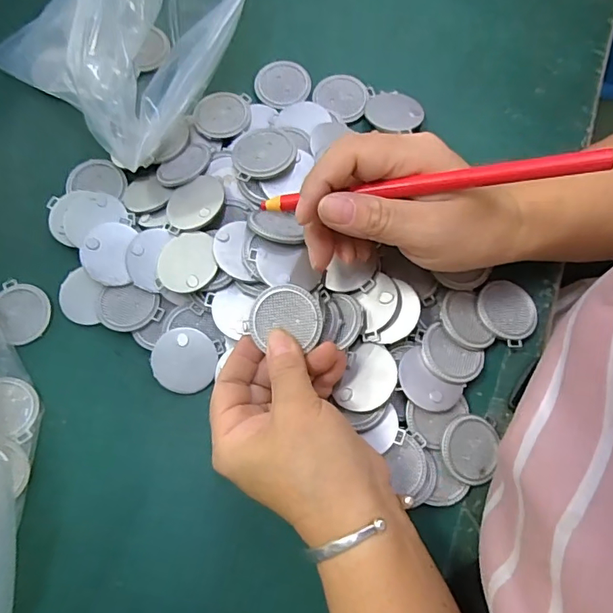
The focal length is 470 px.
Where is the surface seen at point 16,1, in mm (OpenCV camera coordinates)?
(-230, -241, 384)

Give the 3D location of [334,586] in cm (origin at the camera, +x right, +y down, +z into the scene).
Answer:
(1.2, 12.1, 19.7)

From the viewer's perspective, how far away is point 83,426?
0.29 meters

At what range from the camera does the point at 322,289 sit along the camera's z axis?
0.939ft

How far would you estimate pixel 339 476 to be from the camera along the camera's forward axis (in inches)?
8.00

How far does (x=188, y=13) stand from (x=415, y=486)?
358 mm

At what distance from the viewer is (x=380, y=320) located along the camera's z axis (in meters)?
0.28

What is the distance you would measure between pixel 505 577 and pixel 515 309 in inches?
6.52

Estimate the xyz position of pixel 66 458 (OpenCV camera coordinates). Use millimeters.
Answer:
(-147, 93, 282)

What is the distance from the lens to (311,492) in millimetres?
201

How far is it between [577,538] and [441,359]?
13.1 cm

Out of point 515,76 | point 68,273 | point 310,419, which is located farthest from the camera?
point 515,76

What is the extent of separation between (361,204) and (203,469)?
0.18 meters

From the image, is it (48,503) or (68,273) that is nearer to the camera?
(48,503)

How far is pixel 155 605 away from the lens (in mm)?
262

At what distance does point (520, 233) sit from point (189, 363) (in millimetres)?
205

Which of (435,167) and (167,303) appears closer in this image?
(435,167)

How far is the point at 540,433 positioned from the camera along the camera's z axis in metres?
0.21

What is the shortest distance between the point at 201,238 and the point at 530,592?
9.61 inches

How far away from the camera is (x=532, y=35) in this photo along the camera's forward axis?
371mm

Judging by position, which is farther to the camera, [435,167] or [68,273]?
[68,273]

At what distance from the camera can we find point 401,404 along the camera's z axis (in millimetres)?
286

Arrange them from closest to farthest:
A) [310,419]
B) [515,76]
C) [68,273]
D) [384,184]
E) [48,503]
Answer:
[310,419] → [384,184] → [48,503] → [68,273] → [515,76]
